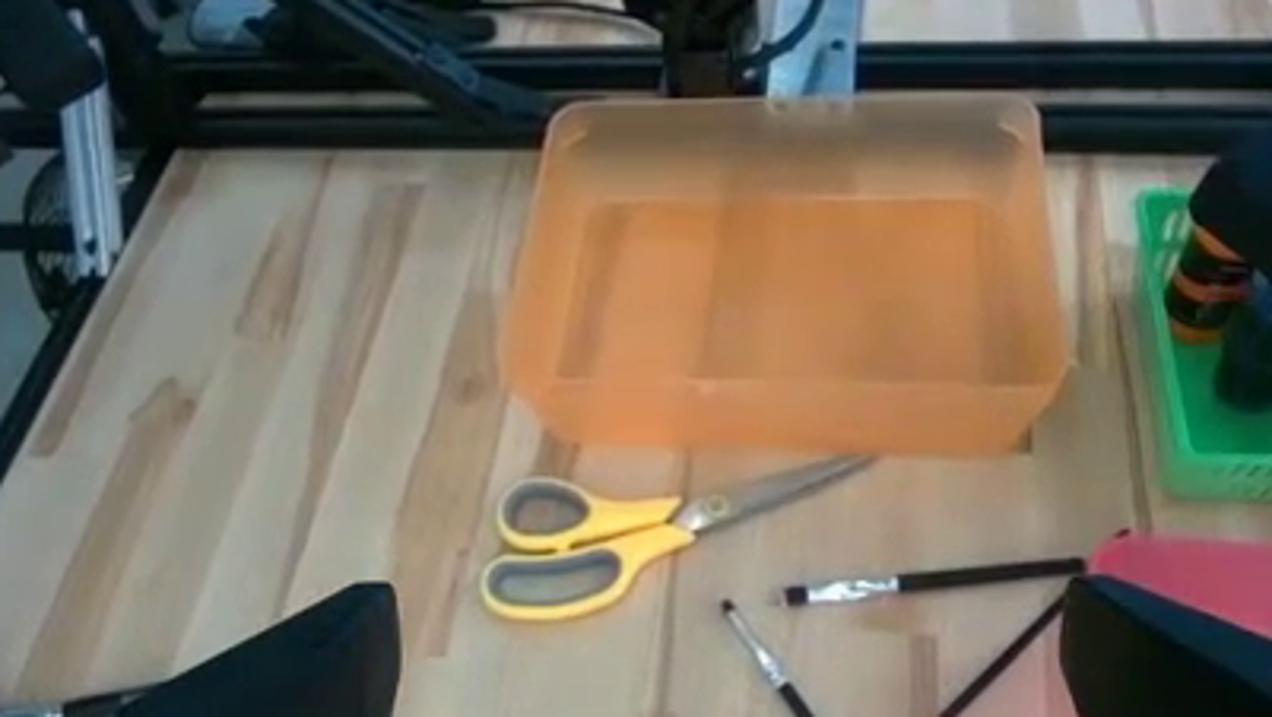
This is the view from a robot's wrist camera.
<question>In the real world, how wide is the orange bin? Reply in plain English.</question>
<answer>25.8 centimetres or so.</answer>
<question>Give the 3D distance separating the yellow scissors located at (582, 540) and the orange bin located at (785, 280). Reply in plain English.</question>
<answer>Just about 18.8 centimetres.</answer>
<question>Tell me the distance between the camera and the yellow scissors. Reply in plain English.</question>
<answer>The depth is 49.1 centimetres.</answer>
